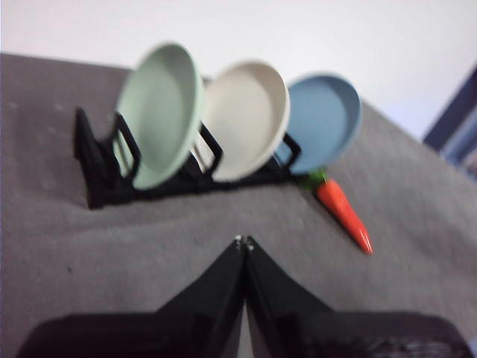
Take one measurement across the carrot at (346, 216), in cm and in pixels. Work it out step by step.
True size ≈ 14.0 cm
Edges: (321, 182), (373, 251)
Size in the image = √((373 - 321)² + (251 - 182)²) = 86 px
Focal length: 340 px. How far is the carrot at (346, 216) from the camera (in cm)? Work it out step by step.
Depth = focal length · true size / size in the image = 340 · 14.0 / 86 = 55.3 cm
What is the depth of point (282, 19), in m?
0.870
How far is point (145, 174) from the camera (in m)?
0.446
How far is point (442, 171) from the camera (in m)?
0.897
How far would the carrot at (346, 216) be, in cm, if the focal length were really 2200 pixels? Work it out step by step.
Depth = focal length · true size / size in the image = 2200 · 14.0 / 86 = 358.1 cm
